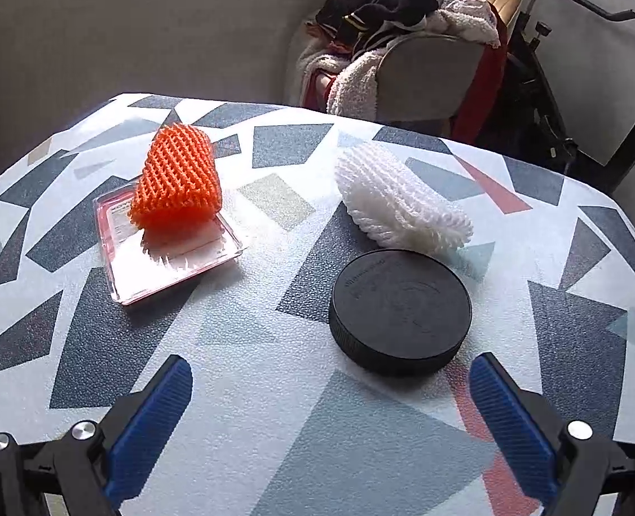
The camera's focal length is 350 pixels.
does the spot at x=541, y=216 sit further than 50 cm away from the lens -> no
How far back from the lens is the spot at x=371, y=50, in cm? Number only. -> 73.7
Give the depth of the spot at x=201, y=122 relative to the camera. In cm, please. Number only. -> 47.1
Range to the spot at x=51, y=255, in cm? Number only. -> 25.9
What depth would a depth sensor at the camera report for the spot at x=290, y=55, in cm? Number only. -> 105.1
